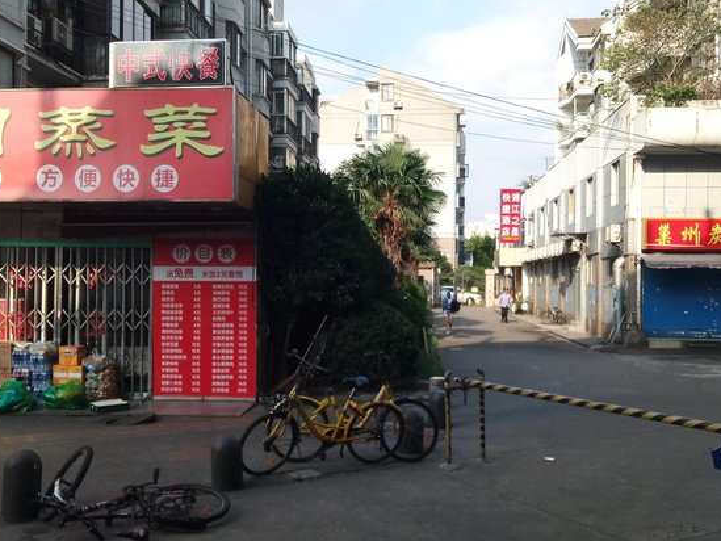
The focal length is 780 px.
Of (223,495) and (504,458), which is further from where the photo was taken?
(504,458)

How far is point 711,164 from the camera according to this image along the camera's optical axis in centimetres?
2446

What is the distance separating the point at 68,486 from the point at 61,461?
7.83 ft

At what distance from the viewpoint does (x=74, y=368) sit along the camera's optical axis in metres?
11.7

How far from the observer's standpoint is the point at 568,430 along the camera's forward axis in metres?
10.4

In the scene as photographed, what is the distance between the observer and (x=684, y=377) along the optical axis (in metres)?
16.8

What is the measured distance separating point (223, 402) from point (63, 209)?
385cm

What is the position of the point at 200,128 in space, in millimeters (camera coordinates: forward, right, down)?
(10434, -2143, -1905)

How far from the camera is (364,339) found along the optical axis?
12.1 m

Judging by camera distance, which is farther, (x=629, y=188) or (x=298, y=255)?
(x=629, y=188)

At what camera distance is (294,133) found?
4331 cm

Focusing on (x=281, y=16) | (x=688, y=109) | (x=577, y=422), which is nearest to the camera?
(x=577, y=422)

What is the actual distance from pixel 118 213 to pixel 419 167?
12.9 m

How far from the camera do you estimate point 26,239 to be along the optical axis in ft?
39.8

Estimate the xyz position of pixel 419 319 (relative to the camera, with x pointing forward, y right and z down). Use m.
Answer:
(17.16, 1.31, 1.09)

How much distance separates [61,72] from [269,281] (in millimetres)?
9065

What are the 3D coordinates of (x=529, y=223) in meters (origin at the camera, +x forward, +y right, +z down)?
(49.63, 10.79, -2.96)

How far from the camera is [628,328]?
80.1ft

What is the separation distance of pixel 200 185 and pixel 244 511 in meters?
5.02

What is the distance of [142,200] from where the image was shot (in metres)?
10.4

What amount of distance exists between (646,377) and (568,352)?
6.03 meters

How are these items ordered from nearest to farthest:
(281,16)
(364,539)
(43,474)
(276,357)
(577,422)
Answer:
(364,539) < (43,474) < (577,422) < (276,357) < (281,16)

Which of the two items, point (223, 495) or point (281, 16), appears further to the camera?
point (281, 16)
